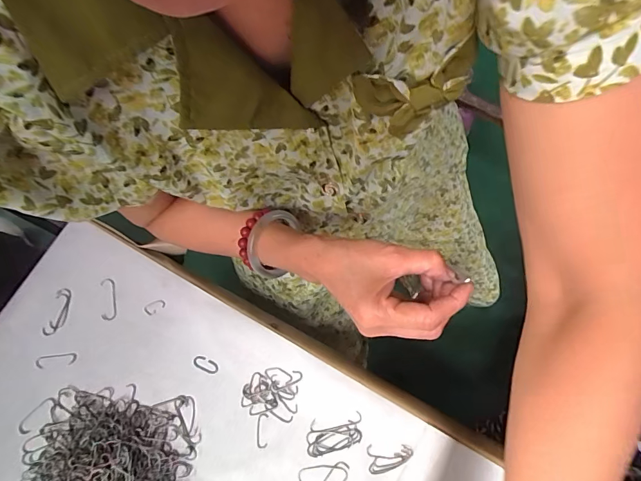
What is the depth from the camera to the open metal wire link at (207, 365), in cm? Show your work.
Edges: (193, 358), (218, 370)
Real size across the view ≈ 3.0 cm
Size in pixels = √((218 - 193)² + (370 - 358)²) = 28 px
Focal length ≈ 400 px
Depth = focal length · real size / size in pixels = 400 · 3.0 / 28 = 42.9 cm
